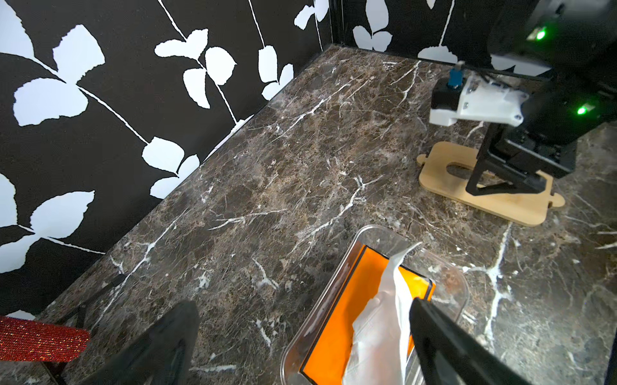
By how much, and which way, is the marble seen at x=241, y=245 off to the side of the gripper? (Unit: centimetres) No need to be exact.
12 centimetres left
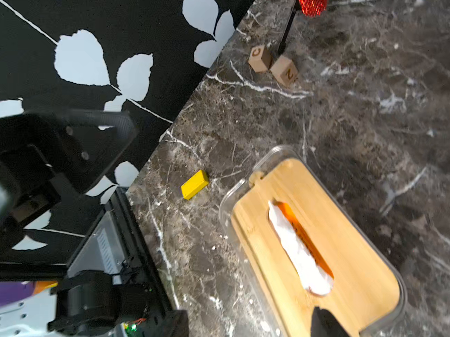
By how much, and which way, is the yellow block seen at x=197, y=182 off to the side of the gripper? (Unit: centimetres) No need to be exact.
10 centimetres left
